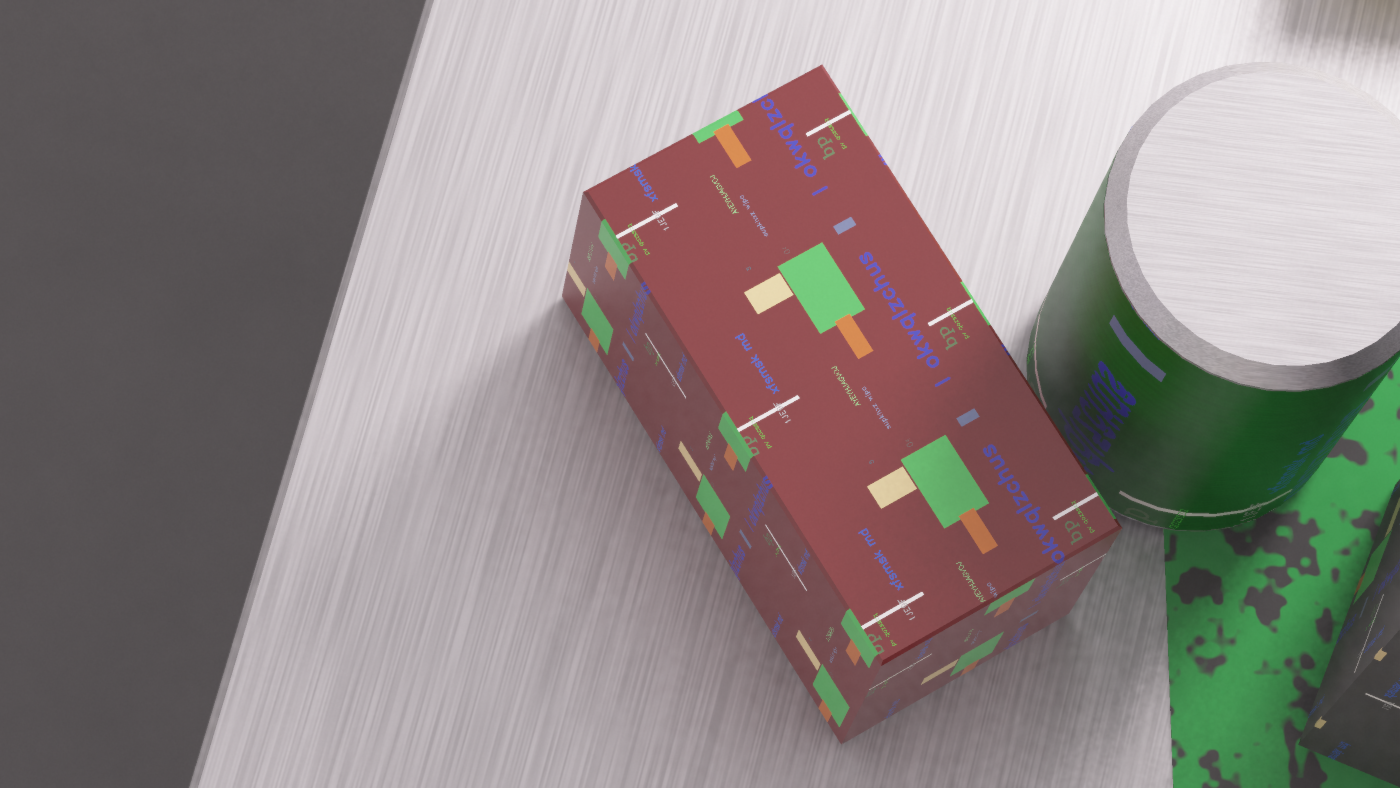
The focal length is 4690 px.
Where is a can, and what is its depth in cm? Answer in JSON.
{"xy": [1227, 296], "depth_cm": 97.8}
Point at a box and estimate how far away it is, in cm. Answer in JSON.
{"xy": [833, 402], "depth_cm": 100.6}
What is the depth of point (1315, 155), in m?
0.99
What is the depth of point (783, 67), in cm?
110.5
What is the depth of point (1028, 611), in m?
1.03
